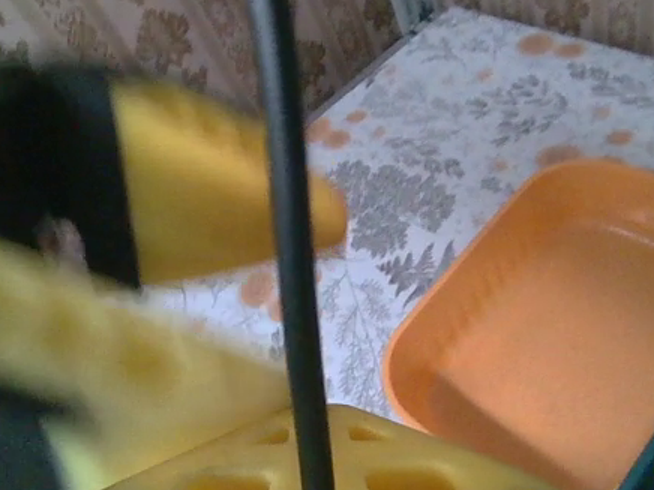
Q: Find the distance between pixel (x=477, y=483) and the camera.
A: Depth: 0.068 m.
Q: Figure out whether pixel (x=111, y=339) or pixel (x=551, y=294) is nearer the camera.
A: It's pixel (x=111, y=339).
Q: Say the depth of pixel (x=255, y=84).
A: Estimated at 0.718 m.
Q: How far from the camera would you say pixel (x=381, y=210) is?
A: Maybe 0.570 m.
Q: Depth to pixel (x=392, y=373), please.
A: The camera is 0.393 m from pixel (x=392, y=373).
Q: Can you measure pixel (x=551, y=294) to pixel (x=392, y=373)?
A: Around 0.148 m.
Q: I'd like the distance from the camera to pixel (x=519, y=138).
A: Approximately 0.563 m.
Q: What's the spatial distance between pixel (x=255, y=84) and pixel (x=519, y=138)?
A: The distance is about 0.330 m.
